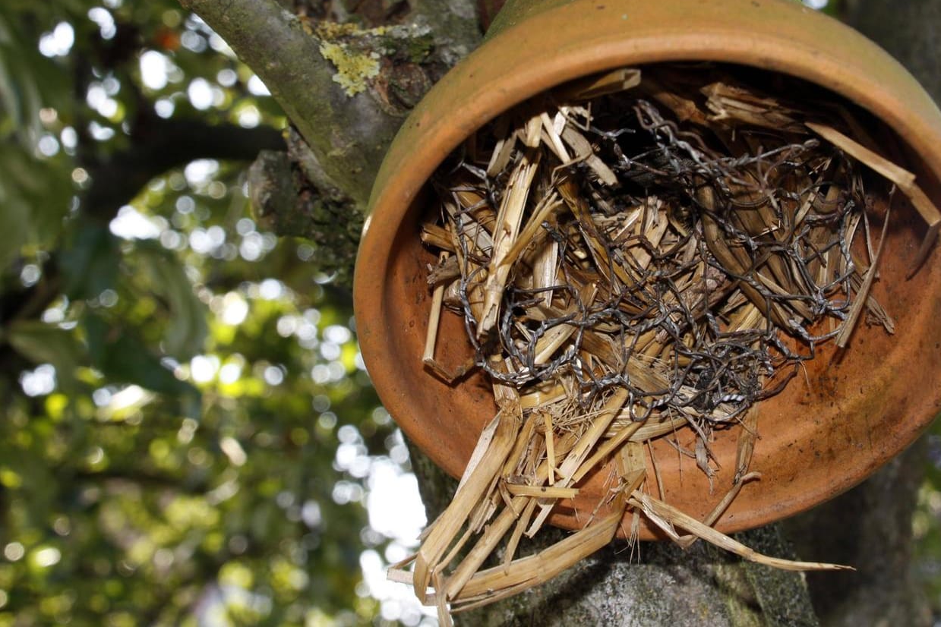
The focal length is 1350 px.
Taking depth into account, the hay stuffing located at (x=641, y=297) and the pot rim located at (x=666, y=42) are 0.107 m apart.
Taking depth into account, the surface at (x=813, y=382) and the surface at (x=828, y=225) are 0.043 m apart.
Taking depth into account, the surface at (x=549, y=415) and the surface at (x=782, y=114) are 0.100 m apart.
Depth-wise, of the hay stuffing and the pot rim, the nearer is the pot rim.
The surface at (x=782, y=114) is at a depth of 0.337 m.
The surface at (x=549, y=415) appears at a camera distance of 0.357 m.
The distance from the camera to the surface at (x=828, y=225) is 0.369 m.
